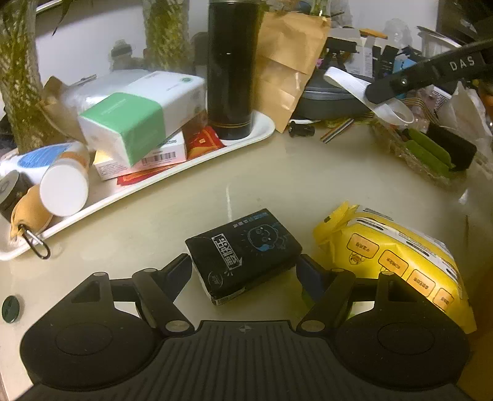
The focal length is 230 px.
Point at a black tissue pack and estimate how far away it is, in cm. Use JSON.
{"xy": [243, 251], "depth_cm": 14.2}
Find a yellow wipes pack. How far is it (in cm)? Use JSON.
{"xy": [397, 256], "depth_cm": 11.5}
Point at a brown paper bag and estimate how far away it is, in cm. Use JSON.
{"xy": [287, 62], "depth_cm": 29.3}
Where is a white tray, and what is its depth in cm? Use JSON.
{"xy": [246, 142], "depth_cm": 27.2}
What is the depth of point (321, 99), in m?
0.29
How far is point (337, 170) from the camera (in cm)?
27.1
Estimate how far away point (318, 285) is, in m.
0.10
